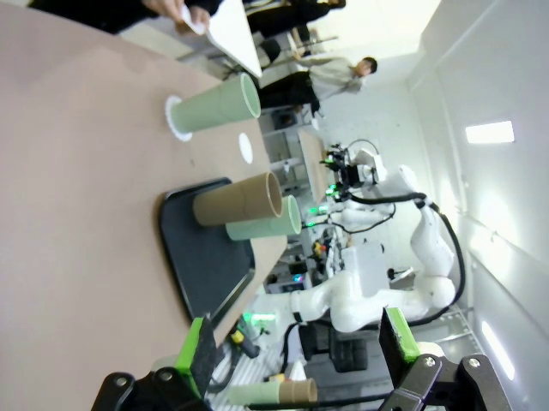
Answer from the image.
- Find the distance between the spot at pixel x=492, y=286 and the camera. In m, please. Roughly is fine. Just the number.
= 3.1
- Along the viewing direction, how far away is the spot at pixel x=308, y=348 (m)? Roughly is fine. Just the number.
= 2.7
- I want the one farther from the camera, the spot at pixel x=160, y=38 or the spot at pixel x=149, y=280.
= spot at pixel x=160, y=38
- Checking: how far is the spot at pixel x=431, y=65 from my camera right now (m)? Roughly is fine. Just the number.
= 3.6
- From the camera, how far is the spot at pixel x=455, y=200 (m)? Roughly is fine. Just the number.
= 3.9
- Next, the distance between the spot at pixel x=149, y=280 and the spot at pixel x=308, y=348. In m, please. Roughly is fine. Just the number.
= 2.6
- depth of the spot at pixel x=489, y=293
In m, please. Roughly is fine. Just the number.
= 3.2
